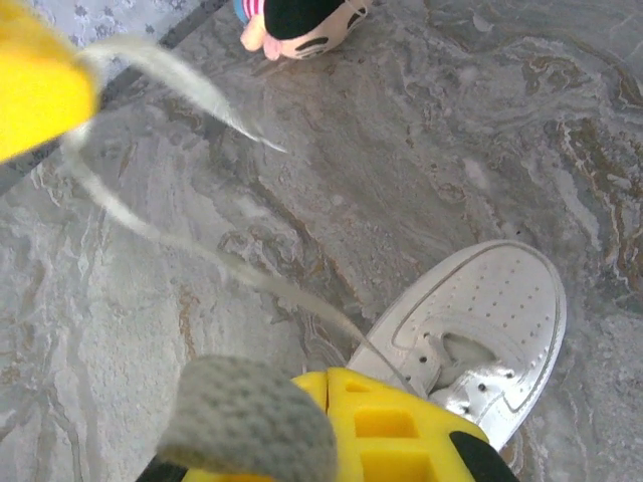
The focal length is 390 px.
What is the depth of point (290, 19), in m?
0.369
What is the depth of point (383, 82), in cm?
38.7
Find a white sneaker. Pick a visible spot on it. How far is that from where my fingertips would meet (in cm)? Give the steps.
Where the fingertips would meet: pixel (327, 389), depth ≈ 9.3 cm
White sneaker: pixel (472, 335), depth ≈ 19.5 cm
Ahead = object depth − fingertip depth = 19.5 − 9.3 = 10.2 cm
Right of the fingertips ≈ 7.4 cm
Down from the fingertips ≈ 1.2 cm
Straight-line distance = √(ahead² + right² + down²) = √(10.2² + 7.4² + 1.2²) = 12.7 cm
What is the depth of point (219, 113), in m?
0.435
